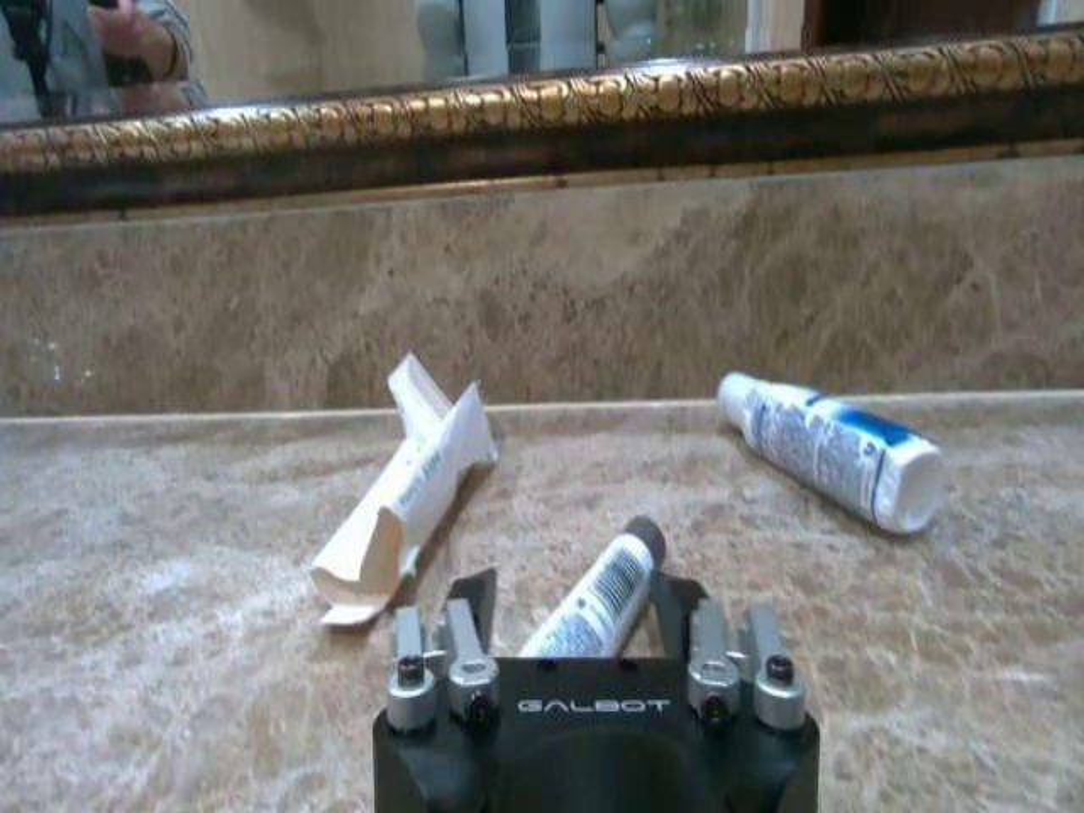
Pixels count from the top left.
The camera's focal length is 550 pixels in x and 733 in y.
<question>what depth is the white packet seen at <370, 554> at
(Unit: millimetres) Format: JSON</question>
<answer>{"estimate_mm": 229}</answer>
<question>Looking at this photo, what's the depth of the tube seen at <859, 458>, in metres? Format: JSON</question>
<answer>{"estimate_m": 0.26}</answer>
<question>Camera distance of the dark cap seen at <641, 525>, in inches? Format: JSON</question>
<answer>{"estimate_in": 10}</answer>
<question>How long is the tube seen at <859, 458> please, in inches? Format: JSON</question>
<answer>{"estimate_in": 5}</answer>
